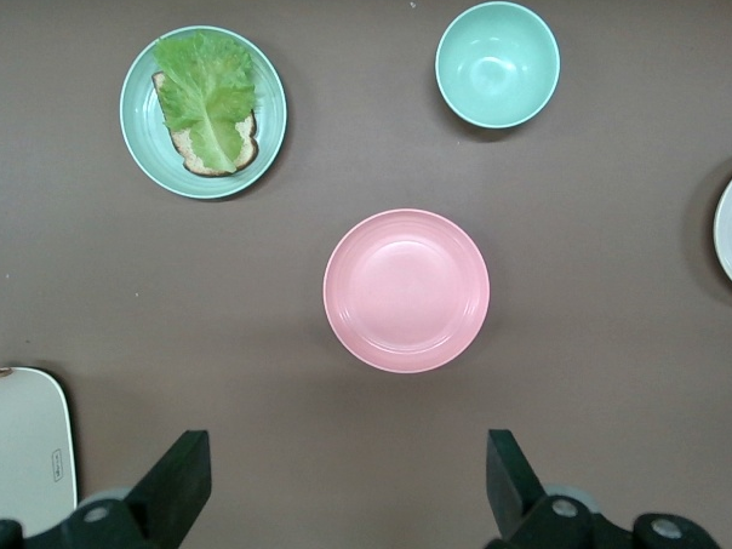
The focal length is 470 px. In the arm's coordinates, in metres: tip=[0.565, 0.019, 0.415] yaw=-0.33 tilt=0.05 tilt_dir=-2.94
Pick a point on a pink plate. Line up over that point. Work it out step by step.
Pink plate: pixel (406, 279)
Where the gripper would land: (385, 275)
Gap right in the image: about 0.025 m
Gap up in the image: about -0.005 m
Image right, in the arm's axes = (cos(yaw), sin(yaw)) = (cos(-0.33), sin(-0.33)) = (0.946, -0.324)
Image up, in the arm's axes = (-sin(yaw), cos(yaw)) = (0.324, 0.946)
Move = gap right * image right + gap up * image up = 0.025 * (0.946, -0.324) + (-0.005) * (0.324, 0.946) = (0.022, -0.013) m
Target = tip + move = (0.565, 0.019) + (0.022, -0.013) = (0.587, 0.006) m
Length of the move = sqrt(0.022^2 + (-0.013)^2) = 0.026 m
Lined up before the move (within 0.02 m)? 0.026 >= 0.02, so no
